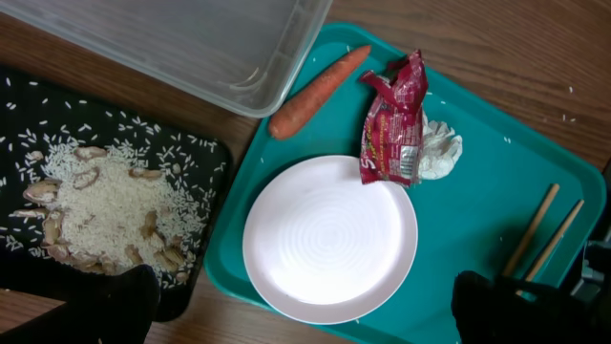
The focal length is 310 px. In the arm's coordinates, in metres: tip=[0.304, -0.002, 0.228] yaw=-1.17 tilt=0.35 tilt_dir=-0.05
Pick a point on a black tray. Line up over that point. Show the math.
Black tray: pixel (32, 275)
Going straight down, the gripper lands at: (270, 173)
Gap right in the picture ≈ -0.229 m
Gap up in the picture ≈ -0.095 m
Picture right, in the arm's axes = (cos(yaw), sin(yaw)) = (cos(-1.17), sin(-1.17)) = (0.390, -0.921)
Picture up, in the arm's axes = (-sin(yaw), cos(yaw)) = (0.921, 0.390)
Move = gap right × picture right + gap up × picture up = -0.229 × (0.390, -0.921) + (-0.095) × (0.921, 0.390) = (-0.177, 0.174) m
New position = tip + move = (0.304, -0.002) + (-0.177, 0.174) = (0.127, 0.172) m
Distance to move = √((-0.177)² + 0.174²) = 0.248 m
Already lined up (within 0.02 m)? 0.248 ≥ 0.02, so no
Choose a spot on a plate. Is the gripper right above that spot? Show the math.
Plate: pixel (331, 229)
Going straight down, the gripper lands at: (270, 173)
Gap right in the picture ≈ 0.065 m
Gap up in the picture ≈ -0.062 m
Picture right, in the arm's axes = (cos(yaw), sin(yaw)) = (cos(-1.17), sin(-1.17)) = (0.390, -0.921)
Picture up, in the arm's axes = (-sin(yaw), cos(yaw)) = (0.921, 0.390)
Move = gap right × picture right + gap up × picture up = 0.065 × (0.390, -0.921) + (-0.062) × (0.921, 0.390) = (-0.032, -0.084) m
New position = tip + move = (0.304, -0.002) + (-0.032, -0.084) = (0.272, -0.086) m
Distance to move = √((-0.032)² + (-0.084)²) = 0.090 m
Lined up (within 0.02 m)? 0.090 ≥ 0.02, so no
